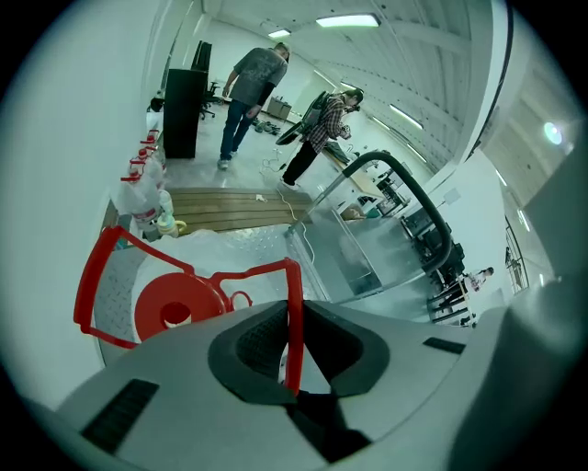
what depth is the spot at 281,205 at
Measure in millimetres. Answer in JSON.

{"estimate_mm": 1539}

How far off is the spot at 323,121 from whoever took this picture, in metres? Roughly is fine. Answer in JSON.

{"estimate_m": 1.27}

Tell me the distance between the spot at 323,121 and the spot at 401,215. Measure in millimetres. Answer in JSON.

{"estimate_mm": 3714}

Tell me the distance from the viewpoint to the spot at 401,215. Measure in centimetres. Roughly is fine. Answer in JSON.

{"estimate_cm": 347}

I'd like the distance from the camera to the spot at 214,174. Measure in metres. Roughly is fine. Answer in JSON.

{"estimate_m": 1.49}

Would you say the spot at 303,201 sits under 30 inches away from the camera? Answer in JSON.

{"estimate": false}

